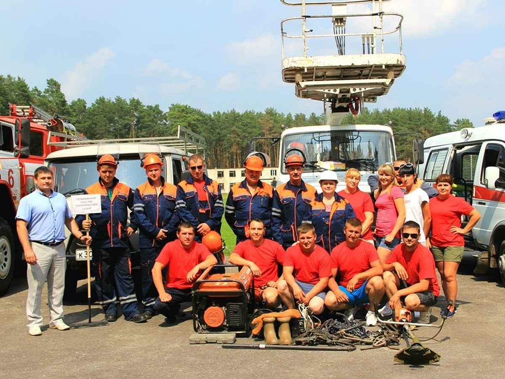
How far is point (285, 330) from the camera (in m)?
5.617
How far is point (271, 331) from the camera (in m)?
5.648
